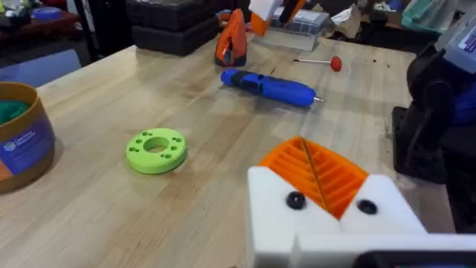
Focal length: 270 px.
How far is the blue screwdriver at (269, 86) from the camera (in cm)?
57.4
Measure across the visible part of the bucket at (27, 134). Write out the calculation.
Physical size ≈ 13.8 cm
Edges: (27, 85), (27, 184)
Size in the image = 184 − 85 = 99 px
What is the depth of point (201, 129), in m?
0.478
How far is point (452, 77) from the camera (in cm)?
35.0
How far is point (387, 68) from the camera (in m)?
0.732
